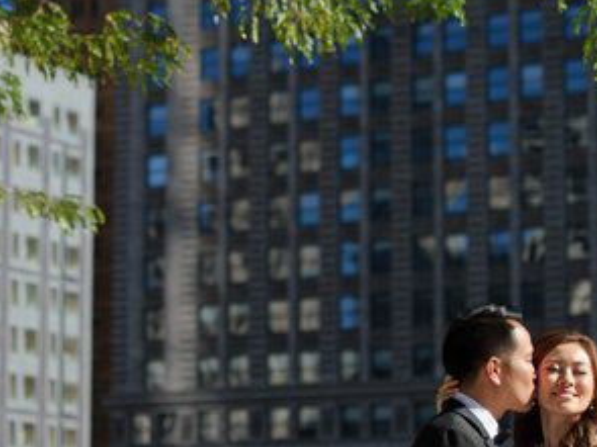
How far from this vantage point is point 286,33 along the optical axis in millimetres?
18667

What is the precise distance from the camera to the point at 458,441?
9.22 m

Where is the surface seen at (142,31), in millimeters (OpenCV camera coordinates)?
(-1270, -1567, 19574)

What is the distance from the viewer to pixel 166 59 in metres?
19.7

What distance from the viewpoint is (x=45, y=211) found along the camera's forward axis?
20274mm

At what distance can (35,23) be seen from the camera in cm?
1874

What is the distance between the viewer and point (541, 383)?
10025mm

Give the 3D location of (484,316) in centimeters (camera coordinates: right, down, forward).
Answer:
(73, 36, 947)

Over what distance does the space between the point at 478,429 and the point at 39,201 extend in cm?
1055

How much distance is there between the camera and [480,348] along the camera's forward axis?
30.9ft

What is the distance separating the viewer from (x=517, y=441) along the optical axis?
1037 cm

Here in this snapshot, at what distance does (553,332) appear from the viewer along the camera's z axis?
1020cm

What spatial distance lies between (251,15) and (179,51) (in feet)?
5.96

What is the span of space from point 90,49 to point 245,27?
1249 millimetres

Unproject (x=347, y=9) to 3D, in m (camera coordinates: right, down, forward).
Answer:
(0.39, -1.71, 19.19)
